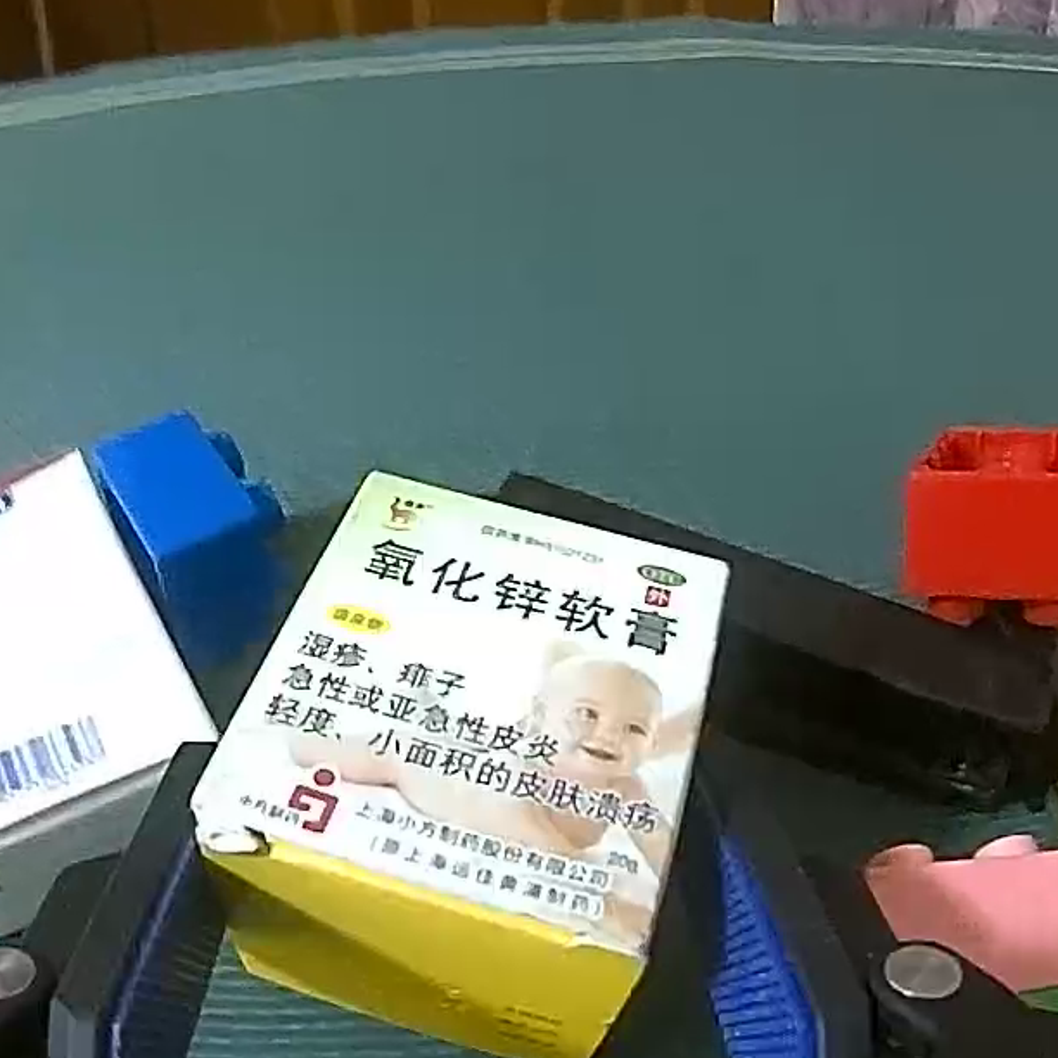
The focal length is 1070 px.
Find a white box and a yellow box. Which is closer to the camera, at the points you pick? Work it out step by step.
White box: pixel (37, 695), depth ≈ 14.6 cm
Yellow box: pixel (441, 804), depth ≈ 9.8 cm
Compare the depths: 9.8 < 14.6
Answer: yellow box
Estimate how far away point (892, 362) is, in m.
0.247
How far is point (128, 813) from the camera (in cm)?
14.0
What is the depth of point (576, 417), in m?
0.234
